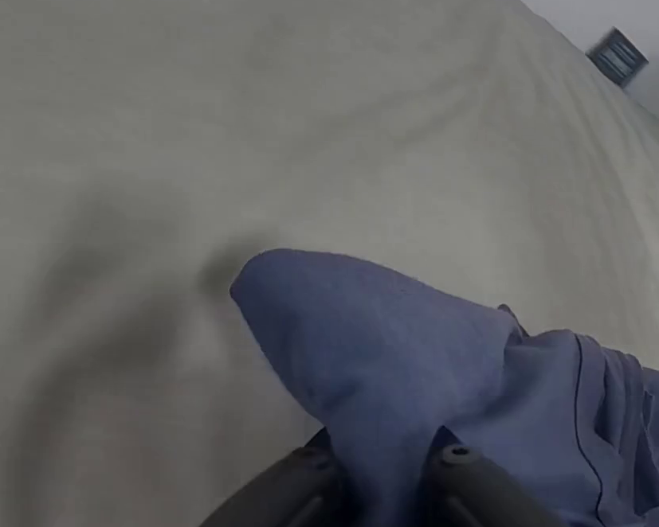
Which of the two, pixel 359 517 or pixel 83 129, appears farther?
pixel 83 129

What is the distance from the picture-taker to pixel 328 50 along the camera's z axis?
290mm

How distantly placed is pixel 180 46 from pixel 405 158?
149mm

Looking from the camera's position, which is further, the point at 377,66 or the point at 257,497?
the point at 377,66

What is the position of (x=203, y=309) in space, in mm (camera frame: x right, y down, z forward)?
(-47, 17, 166)

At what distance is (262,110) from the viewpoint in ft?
0.756

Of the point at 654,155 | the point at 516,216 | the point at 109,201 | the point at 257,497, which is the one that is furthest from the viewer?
the point at 654,155

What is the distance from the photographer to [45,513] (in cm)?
10.7

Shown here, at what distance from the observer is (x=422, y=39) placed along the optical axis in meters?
0.382

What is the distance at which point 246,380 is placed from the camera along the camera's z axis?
0.162 metres

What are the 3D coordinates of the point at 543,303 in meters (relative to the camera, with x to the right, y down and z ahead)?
(0.141, 0.028, 0.276)

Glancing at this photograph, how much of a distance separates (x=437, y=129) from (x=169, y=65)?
190 mm

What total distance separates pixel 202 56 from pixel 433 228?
163 mm

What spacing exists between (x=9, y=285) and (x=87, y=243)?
34mm

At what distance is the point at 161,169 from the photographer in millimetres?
184

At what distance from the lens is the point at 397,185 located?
0.255 m

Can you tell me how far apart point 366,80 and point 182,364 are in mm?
227

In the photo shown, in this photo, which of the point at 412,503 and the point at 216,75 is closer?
the point at 412,503

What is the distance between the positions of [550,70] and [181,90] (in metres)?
0.607

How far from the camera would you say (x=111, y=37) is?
0.203 m

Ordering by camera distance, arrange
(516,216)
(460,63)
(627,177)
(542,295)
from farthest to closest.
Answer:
(627,177) → (460,63) → (516,216) → (542,295)

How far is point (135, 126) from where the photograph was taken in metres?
0.187

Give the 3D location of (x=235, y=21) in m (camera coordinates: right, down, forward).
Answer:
(-0.062, -0.151, 0.256)
